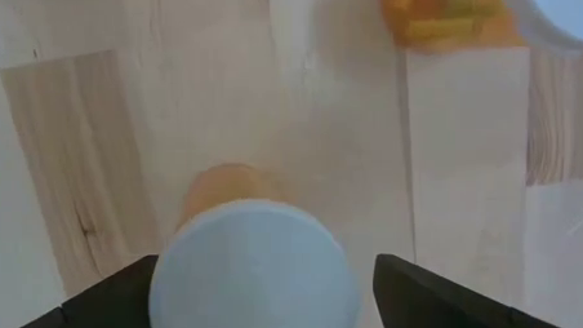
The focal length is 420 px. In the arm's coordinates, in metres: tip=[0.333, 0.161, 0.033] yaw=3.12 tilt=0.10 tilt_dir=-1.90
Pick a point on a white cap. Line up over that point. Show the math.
White cap: at (253, 296)
Spot straight below the gripper: (270, 269)
Error right in the picture ≈ -0.006 m
Error up in the picture ≈ 0.005 m, ignoring height (the point only appears below the landing spot because of the viewpoint)
Picture right, in the arm's axes = (cos(yaw), sin(yaw)) = (cos(3.12), sin(3.12)) = (-1.000, 0.022)
Picture up, in the arm's axes = (-sin(yaw), cos(yaw)) = (-0.022, -1.000)
Move = error right * picture right + error up * picture up = -0.006 * (-1.000, 0.022) + 0.005 * (-0.022, -1.000) = (0.006, -0.005) m
New position = tip + move = (0.333, 0.161) + (0.006, -0.005) = (0.339, 0.156) m
Distance to move = sqrt(0.006^2 + (-0.005)^2) = 0.008 m
Lined up to begin with (within 0.02 m)? 0.008 < 0.02, so yes
